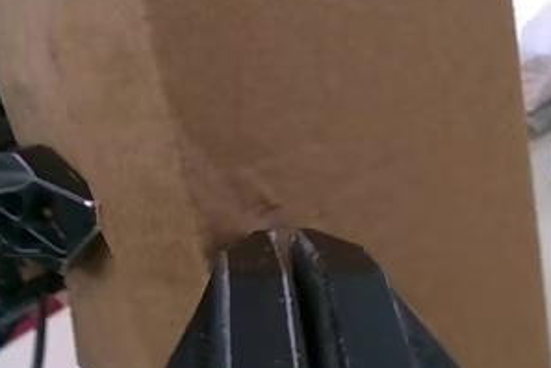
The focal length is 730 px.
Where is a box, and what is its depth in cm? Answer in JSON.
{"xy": [253, 41], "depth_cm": 10.4}
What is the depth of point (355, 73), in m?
0.113
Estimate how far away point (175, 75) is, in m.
0.098
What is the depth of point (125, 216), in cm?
12.2
